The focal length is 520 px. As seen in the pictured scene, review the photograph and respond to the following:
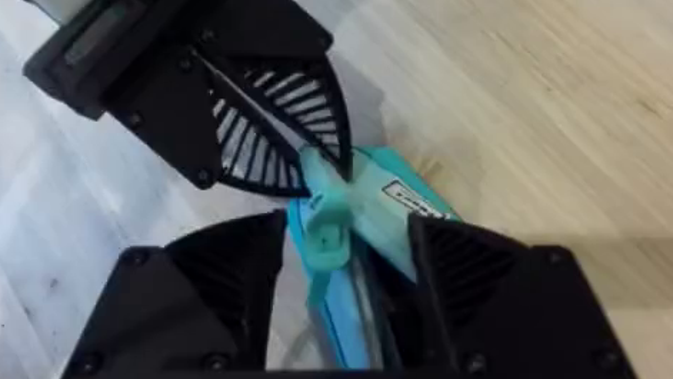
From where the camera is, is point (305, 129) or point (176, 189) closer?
point (305, 129)

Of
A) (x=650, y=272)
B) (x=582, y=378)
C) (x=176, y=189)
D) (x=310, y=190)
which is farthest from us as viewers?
(x=176, y=189)

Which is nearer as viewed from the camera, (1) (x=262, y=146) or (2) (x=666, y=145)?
(1) (x=262, y=146)

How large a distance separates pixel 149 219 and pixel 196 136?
0.152 meters

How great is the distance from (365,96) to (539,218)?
4.80 inches

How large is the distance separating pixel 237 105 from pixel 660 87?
22.0 cm

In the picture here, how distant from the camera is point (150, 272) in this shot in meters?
0.140

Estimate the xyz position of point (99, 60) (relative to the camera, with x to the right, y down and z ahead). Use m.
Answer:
(-0.087, -0.047, 0.192)

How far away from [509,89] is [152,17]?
194 millimetres

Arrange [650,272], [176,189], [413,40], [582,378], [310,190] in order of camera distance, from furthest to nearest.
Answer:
[176,189] → [413,40] → [650,272] → [310,190] → [582,378]

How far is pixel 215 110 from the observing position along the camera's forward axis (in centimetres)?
23.2

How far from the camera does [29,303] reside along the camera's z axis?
1.177 feet

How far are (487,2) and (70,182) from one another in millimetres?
298

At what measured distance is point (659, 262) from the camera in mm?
263

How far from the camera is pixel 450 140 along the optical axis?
0.299 meters

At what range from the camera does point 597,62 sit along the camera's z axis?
0.931ft

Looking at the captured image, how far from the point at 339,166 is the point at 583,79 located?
0.492 ft

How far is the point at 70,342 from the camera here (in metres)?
0.346

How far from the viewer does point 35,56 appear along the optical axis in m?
0.188

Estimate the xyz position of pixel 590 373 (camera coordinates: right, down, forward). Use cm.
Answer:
(5.1, 3.7, 10.6)

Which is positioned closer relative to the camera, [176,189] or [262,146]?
[262,146]

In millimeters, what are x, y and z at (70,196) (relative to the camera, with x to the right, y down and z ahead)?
(-183, 5, 362)

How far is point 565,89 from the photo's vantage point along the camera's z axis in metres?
0.286
